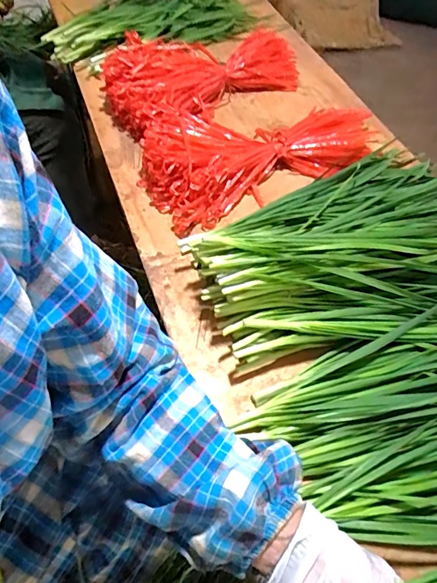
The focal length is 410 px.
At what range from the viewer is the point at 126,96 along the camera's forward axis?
1.967 feet

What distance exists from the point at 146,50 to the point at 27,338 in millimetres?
576

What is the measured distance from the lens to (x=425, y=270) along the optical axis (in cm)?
45.9

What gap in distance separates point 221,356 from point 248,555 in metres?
0.193

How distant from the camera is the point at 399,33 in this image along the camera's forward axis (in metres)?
1.922

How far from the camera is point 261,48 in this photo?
0.691m

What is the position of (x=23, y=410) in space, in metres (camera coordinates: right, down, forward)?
(-0.114, 0.070, 0.242)

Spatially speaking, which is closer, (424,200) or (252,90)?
(424,200)

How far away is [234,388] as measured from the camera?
16.82 inches

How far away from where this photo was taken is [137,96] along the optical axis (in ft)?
1.986

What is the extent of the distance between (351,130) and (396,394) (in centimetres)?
39.2

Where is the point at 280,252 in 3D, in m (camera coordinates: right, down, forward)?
(0.062, -0.039, 0.416)

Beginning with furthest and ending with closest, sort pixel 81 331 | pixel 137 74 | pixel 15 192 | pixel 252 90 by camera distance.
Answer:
pixel 252 90 > pixel 137 74 > pixel 81 331 > pixel 15 192

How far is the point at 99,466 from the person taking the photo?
454 mm

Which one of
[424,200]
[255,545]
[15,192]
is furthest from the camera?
[424,200]

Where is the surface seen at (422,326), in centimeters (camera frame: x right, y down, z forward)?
(22.3, 3.8, 45.3)

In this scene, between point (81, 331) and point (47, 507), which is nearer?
point (81, 331)

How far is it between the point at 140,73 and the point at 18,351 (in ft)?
1.692

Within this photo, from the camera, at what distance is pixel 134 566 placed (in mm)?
499

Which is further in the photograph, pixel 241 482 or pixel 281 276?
pixel 281 276

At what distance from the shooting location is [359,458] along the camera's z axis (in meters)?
0.381

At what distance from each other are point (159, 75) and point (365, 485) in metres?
0.582

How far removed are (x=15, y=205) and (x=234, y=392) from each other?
290mm
